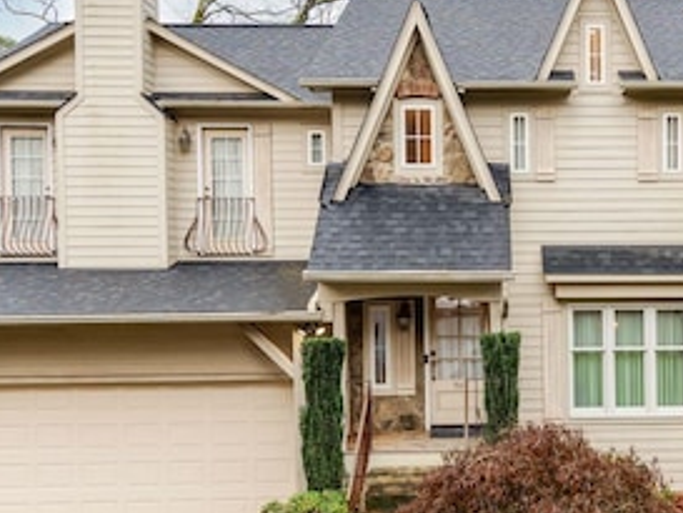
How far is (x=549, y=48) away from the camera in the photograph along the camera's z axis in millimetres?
11053

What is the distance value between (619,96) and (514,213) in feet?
8.04

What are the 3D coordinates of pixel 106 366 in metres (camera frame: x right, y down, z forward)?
(-3.27, 1.61, 11.17)

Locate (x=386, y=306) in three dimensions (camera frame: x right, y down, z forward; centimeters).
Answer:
(82, 82, 1178)

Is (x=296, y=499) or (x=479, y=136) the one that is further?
(x=479, y=136)

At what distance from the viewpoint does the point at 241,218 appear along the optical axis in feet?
39.9

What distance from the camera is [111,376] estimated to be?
1115 centimetres

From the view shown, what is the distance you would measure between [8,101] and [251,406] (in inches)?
237

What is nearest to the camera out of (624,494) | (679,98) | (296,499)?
(624,494)

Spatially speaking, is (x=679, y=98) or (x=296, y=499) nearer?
(x=296, y=499)

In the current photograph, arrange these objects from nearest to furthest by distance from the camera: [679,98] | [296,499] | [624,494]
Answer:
[624,494], [296,499], [679,98]

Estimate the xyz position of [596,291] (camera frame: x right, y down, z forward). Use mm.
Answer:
(3880, 527, 10450)

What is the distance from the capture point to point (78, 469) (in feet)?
36.9

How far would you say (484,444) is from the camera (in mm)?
7365

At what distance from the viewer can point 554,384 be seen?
10610 millimetres

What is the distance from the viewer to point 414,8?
10928mm

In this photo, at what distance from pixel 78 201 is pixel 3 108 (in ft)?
6.20

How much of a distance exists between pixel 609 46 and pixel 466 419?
618 centimetres

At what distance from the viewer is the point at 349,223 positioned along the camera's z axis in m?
10.7

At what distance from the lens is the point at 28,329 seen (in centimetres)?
1127

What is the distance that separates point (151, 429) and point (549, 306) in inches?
242

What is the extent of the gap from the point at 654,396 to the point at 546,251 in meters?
2.77

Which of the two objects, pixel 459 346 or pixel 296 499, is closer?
pixel 296 499
